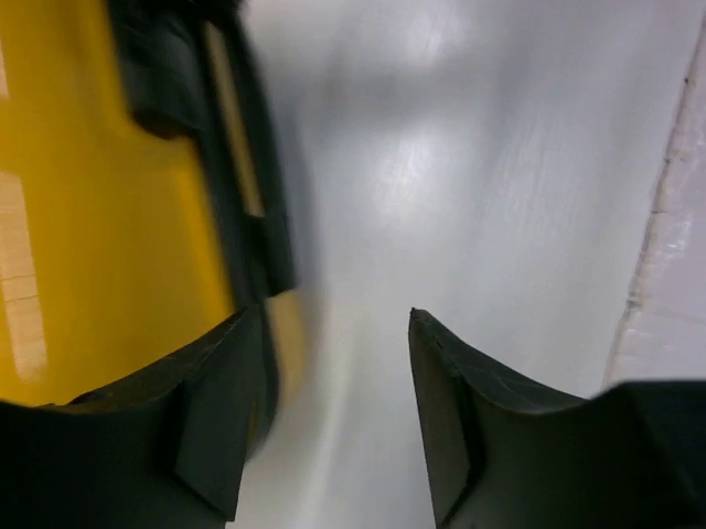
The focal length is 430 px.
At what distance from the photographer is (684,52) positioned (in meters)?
0.291

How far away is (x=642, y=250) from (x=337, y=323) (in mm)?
223

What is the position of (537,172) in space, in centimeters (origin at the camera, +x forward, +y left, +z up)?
(30.8, -12.9, 6.6)

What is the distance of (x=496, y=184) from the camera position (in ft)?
1.026

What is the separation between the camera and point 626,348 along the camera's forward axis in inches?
11.69

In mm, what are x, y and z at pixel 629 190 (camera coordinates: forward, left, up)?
(298, -189, 52)

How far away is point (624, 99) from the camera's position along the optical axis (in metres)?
0.298

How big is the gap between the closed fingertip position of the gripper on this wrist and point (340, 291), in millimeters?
183

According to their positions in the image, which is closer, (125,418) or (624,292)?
(125,418)

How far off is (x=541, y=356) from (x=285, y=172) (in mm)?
235

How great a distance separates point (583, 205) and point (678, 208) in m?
0.060

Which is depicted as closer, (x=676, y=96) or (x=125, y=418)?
(x=125, y=418)

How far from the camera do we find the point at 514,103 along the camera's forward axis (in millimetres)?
310

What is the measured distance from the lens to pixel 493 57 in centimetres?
31.2

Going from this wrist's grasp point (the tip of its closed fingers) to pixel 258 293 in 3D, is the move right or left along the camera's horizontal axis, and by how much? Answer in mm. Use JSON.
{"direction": "left", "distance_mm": 45}

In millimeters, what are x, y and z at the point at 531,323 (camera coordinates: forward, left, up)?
(310, -125, -42)

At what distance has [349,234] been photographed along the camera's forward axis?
0.331 metres

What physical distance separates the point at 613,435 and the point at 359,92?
32.5 centimetres

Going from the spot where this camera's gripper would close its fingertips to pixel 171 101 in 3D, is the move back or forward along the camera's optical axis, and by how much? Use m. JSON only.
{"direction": "forward", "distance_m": 0.028}

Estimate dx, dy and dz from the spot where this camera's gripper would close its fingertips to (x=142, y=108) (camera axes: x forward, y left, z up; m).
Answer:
(0.017, 0.076, 0.079)

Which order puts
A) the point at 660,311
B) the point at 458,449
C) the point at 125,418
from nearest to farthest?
the point at 125,418 → the point at 458,449 → the point at 660,311

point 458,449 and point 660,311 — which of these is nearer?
point 458,449

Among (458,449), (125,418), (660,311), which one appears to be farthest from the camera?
(660,311)

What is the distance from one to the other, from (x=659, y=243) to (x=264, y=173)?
26.6 cm

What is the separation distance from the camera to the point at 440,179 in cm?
31.9

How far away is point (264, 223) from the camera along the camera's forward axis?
0.801 feet

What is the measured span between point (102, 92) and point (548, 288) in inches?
11.29
